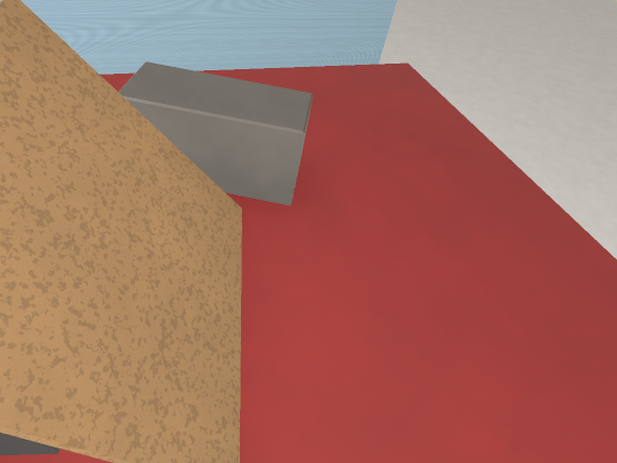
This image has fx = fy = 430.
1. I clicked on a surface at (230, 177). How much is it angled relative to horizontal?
90°
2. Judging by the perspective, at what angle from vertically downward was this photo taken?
43°
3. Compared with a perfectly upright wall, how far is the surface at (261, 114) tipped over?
90°
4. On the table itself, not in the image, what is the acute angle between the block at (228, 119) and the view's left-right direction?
7°
